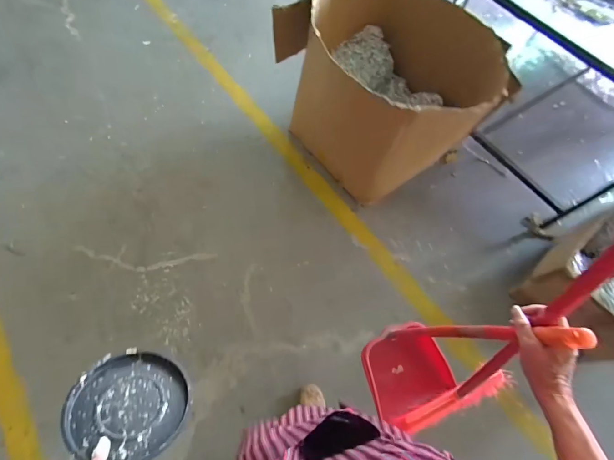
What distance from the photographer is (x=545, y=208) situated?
168.8 cm

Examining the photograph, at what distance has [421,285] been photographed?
153.7 centimetres

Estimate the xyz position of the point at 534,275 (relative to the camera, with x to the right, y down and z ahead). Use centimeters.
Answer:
(83.6, 16.8, 128.0)

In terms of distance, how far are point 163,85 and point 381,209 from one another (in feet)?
4.91

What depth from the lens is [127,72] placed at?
1.91 meters

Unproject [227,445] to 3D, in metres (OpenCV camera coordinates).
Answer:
(-0.291, 0.779, 1.191)

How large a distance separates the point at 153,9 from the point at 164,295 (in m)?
2.10

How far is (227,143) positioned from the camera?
1.72 metres

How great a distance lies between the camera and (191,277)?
54.56 inches

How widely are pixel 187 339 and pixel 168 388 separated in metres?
0.68

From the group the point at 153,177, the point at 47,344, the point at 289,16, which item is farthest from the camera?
the point at 153,177

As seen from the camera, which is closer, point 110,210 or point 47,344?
point 47,344

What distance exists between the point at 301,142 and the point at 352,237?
0.56 metres

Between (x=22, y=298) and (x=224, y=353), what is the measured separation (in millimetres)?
853

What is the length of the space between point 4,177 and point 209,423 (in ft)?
4.85

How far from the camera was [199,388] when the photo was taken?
4.107 ft

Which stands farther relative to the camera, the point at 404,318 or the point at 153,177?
the point at 153,177

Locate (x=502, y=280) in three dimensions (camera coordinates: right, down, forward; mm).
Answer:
(855, 220, 1513)

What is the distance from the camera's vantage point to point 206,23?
7.027 ft

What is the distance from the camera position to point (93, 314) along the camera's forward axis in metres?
1.31

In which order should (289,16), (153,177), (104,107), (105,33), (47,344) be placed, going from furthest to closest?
(105,33)
(104,107)
(153,177)
(289,16)
(47,344)

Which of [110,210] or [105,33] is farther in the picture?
[105,33]

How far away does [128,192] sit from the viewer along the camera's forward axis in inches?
59.14
